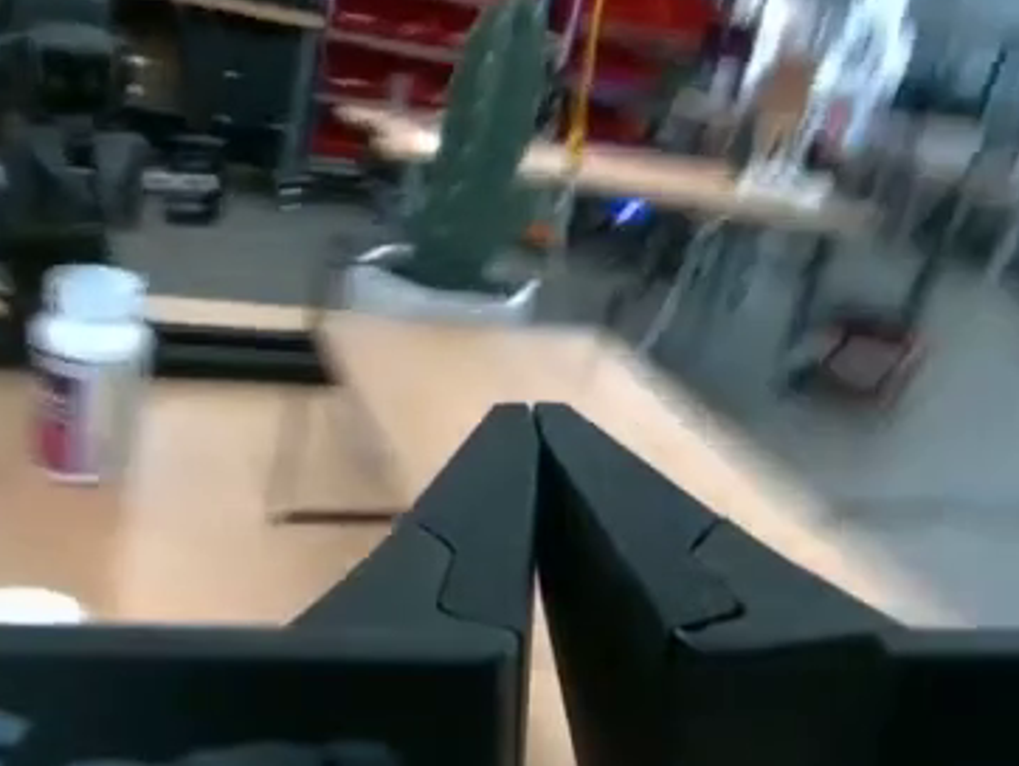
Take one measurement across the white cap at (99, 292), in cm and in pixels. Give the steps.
Physical size ~ 5.8 cm
Edges: (46, 292), (144, 292)
Size in pixels = 144 - 46 = 98 px
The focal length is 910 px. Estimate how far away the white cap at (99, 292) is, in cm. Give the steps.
Depth = focal length * physical size / size in pixels = 910 * 5.8 / 98 = 53.9 cm
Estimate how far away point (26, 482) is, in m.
0.547
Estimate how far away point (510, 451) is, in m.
0.090
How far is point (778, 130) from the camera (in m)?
3.605
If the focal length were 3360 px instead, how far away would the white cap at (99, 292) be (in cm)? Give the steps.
Depth = focal length * physical size / size in pixels = 3360 * 5.8 / 98 = 198.9 cm
